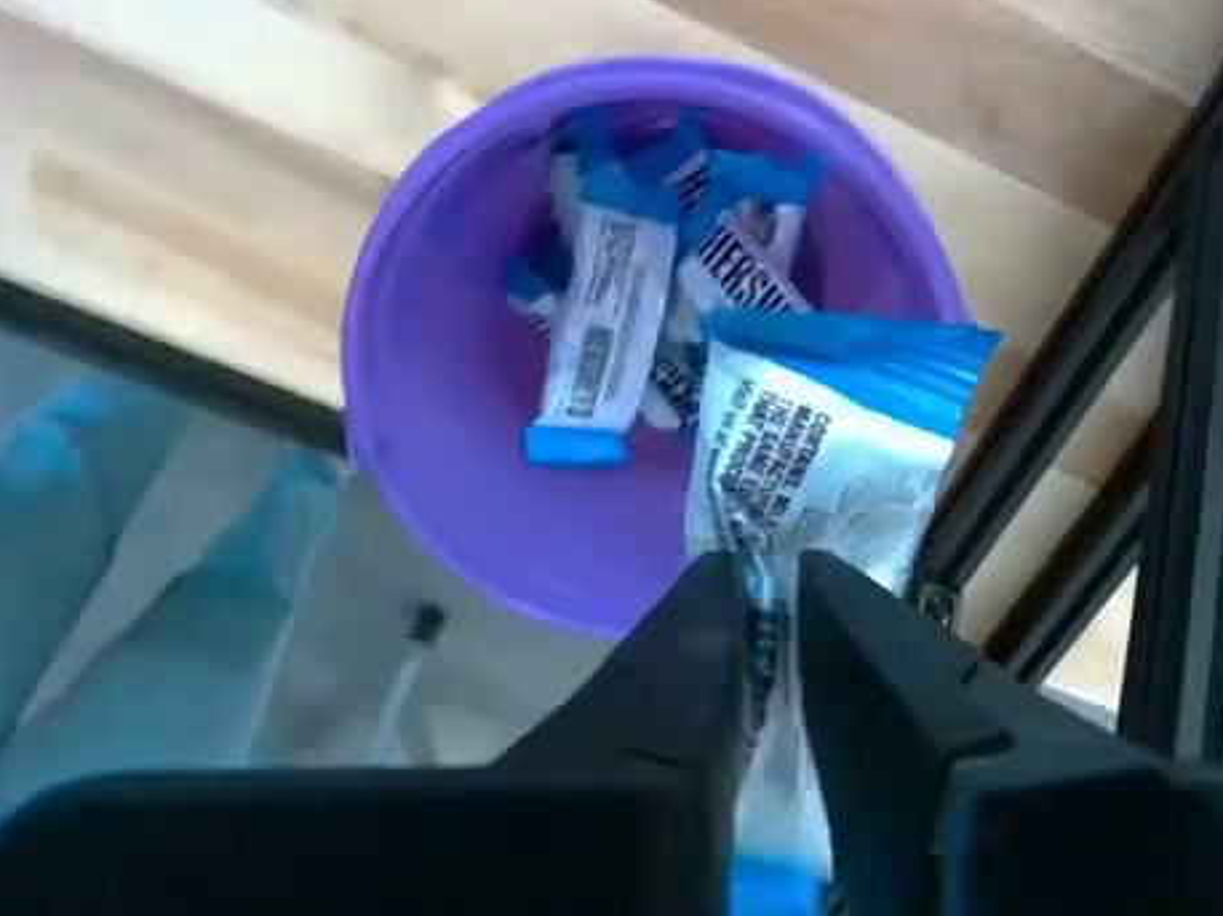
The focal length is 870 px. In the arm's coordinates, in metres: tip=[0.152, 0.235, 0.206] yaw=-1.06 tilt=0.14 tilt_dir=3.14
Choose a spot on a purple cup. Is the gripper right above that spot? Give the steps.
Purple cup: pixel (425, 492)
Spot straight below the gripper: (772, 231)
Offset right in the image ≈ -0.090 m
Offset up in the image ≈ -0.053 m
Image right, in the arm's axes = (cos(yaw), sin(yaw)) = (cos(-1.06), sin(-1.06)) = (0.489, -0.872)
Image up, in the arm's axes = (-sin(yaw), cos(yaw)) = (0.872, 0.489)
Move = offset right × image right + offset up × image up = -0.090 × (0.489, -0.872) + (-0.053) × (0.872, 0.489) = (-0.090, 0.053) m
Goal = tip + move = (0.152, 0.235) + (-0.090, 0.053) = (0.062, 0.288) m
Distance to move = √((-0.090)² + 0.053²) = 0.104 m
Lined up (within 0.02 m)? 0.104 ≥ 0.02, so no
